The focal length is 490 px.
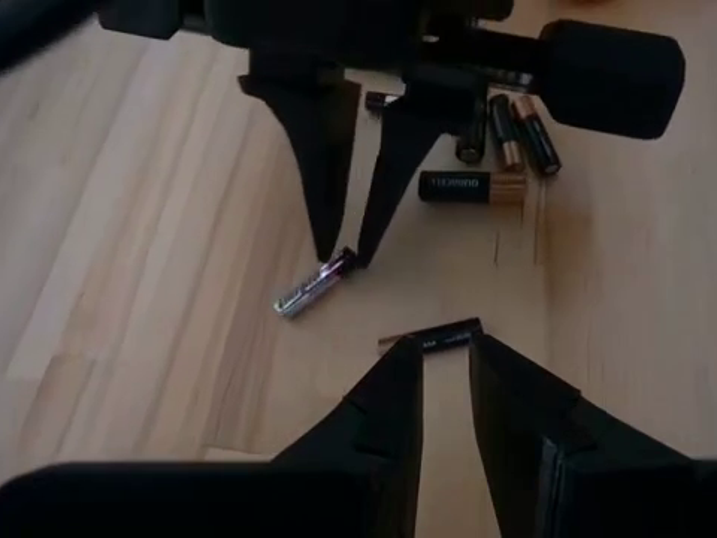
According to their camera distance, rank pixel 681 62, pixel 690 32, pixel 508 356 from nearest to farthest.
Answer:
pixel 508 356 → pixel 681 62 → pixel 690 32

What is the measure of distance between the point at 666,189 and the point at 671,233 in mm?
22

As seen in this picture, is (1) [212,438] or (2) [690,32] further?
(2) [690,32]

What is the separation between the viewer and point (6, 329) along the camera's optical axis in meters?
0.26

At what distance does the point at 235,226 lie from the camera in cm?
25.2

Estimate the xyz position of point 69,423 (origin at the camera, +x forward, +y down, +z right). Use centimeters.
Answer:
(22.9, 7.1, -13.2)

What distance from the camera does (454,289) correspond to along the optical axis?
208 mm

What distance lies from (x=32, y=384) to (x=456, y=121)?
0.23m

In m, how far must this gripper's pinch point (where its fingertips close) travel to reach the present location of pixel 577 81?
0.09

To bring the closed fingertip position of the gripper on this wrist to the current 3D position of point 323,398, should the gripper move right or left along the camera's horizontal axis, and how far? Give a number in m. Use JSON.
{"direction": "left", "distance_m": 0.033}

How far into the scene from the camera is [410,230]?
226 mm

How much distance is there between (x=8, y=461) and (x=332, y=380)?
0.15 meters

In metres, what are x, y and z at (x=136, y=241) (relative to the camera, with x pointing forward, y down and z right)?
(0.264, -0.015, -0.117)

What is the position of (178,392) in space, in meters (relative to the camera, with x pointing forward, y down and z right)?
(0.222, 0.055, -0.080)

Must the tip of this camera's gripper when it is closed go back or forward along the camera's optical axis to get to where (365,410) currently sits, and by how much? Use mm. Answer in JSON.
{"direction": "back", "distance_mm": 38}

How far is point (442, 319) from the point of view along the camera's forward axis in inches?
8.04

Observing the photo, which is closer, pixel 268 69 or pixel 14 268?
pixel 268 69

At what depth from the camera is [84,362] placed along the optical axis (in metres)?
0.24

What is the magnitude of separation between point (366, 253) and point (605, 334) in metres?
0.10

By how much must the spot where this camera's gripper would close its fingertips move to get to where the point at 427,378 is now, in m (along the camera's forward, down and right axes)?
(0.087, 0.025, 0.010)

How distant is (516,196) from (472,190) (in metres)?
0.02

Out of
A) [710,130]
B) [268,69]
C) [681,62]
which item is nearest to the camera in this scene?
[681,62]

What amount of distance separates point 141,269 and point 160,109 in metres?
0.11

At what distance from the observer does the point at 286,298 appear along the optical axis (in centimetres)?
22.3

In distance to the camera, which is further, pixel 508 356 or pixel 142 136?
pixel 142 136

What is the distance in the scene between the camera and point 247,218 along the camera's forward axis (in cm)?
25.2

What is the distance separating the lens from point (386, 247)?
22.5cm
